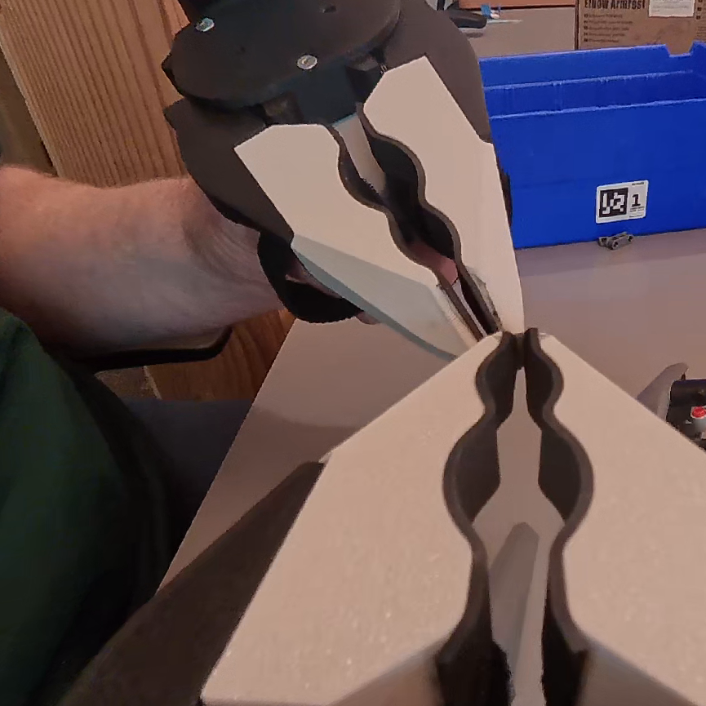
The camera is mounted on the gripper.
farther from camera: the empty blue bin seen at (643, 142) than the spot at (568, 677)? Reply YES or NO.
YES.
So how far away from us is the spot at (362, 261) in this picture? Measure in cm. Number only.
16.9
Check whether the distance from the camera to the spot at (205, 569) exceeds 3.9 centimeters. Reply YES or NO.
YES.
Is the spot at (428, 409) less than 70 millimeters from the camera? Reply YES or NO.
NO.
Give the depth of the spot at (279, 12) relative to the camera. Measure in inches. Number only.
8.9
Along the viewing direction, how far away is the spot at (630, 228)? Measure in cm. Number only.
48.9
